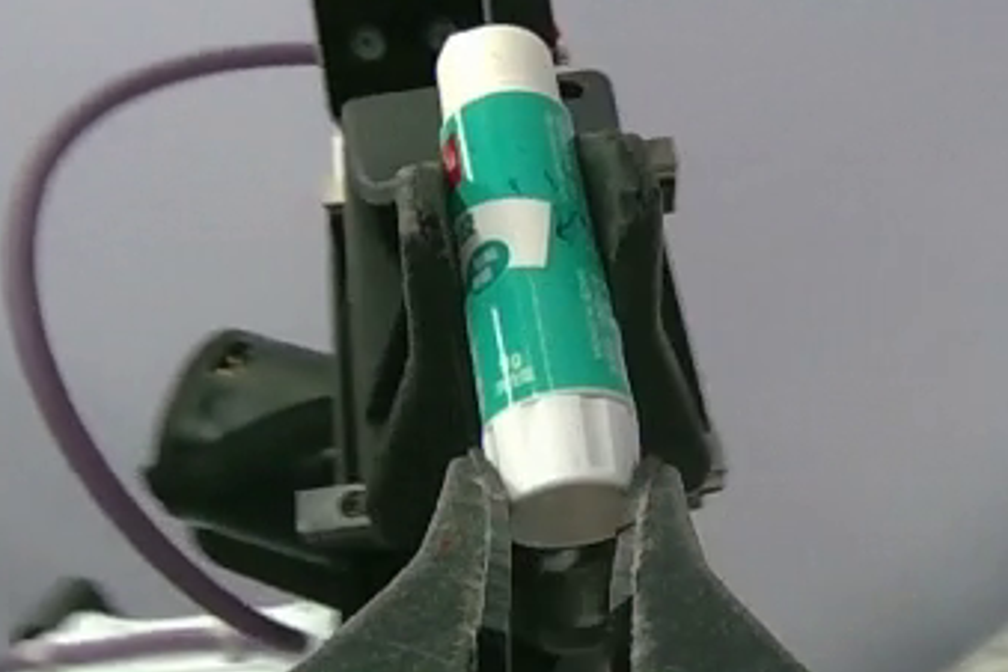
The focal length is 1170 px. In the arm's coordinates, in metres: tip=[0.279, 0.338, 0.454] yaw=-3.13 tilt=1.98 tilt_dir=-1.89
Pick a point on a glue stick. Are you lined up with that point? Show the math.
Glue stick: pixel (545, 337)
Spot straight below the gripper: below the image
Offset right in the image ≈ 0.009 m
Offset up in the image ≈ 0.000 m
Image right, in the arm's axes = (cos(yaw), sin(yaw)) = (cos(-3.13), sin(-3.13)) = (-1.000, -0.012)
Image up, in the arm's axes = (-sin(yaw), cos(yaw)) = (0.012, -1.000)
Move = offset right · image right + offset up · image up = 0.009 · (-1.000, -0.012) + 0.000 · (0.012, -1.000) = (-0.009, 0.000) m
Target = tip + move = (0.279, 0.338) + (-0.009, 0.000) = (0.270, 0.338) m
Distance to move = √((-0.009)² + 0.000²) = 0.009 m
Lined up (within 0.02 m)? 0.009 < 0.02, so yes
